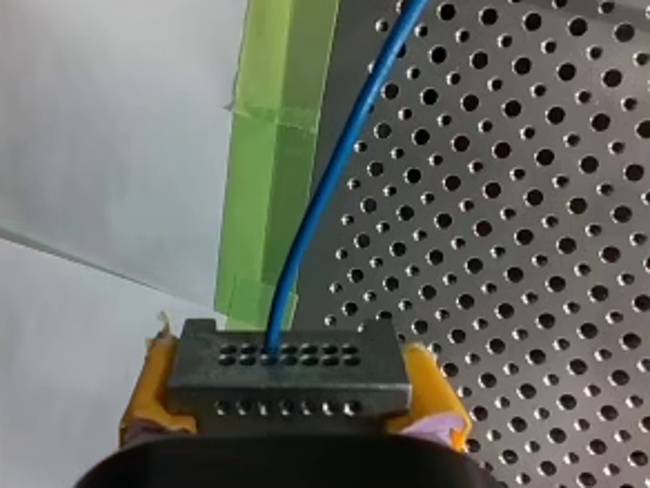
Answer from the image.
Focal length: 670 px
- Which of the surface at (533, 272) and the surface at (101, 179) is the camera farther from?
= surface at (101, 179)
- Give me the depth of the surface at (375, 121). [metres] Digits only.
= 0.356
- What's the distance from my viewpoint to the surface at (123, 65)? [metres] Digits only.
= 0.393
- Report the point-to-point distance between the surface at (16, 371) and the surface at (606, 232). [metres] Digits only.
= 0.402
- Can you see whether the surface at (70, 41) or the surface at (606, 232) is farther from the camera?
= surface at (70, 41)
